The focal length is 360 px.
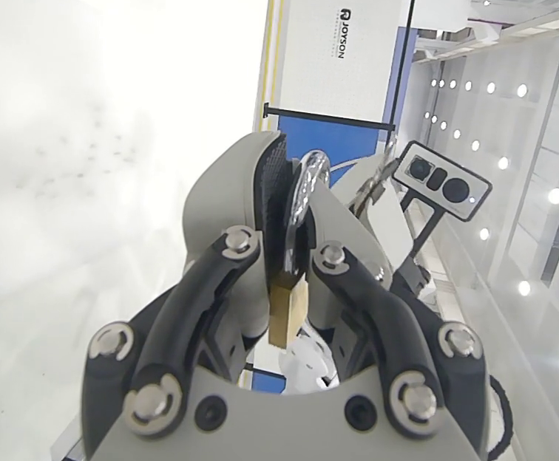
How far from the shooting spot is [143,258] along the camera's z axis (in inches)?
16.34

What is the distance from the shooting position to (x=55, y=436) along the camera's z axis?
1.137 feet

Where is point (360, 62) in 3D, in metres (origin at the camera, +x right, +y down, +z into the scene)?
(0.672, -1.384, 2.724)

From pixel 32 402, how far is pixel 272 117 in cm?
301.3

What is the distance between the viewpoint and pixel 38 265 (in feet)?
0.849

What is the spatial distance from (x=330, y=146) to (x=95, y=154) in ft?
9.712

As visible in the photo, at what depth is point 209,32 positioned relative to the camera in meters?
0.403

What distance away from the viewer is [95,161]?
0.282 m

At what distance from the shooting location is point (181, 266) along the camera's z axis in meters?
0.535

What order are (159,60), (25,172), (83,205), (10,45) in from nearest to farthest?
1. (10,45)
2. (25,172)
3. (83,205)
4. (159,60)

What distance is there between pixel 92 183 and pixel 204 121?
0.214 m

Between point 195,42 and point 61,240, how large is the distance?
0.836 feet

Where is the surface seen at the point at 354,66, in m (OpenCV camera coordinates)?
(0.626, -1.360, 2.747)

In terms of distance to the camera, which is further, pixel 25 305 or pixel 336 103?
pixel 336 103

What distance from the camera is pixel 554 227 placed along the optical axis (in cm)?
509.4

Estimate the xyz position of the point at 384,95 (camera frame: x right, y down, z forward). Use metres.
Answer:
(0.881, -1.122, 2.799)

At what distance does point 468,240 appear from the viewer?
694.6cm

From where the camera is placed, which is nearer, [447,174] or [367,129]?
[447,174]

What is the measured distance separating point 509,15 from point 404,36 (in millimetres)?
4080

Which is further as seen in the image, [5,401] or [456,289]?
[456,289]

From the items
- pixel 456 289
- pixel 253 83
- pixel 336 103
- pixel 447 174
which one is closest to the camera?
pixel 447 174

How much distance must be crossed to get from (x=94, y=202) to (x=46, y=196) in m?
0.053

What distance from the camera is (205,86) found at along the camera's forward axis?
17.05 inches
